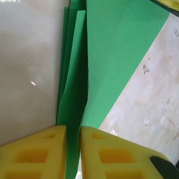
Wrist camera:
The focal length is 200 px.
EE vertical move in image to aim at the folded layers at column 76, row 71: Up.
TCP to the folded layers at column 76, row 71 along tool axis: 0.7 cm.
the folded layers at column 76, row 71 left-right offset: Right 0.1 cm.
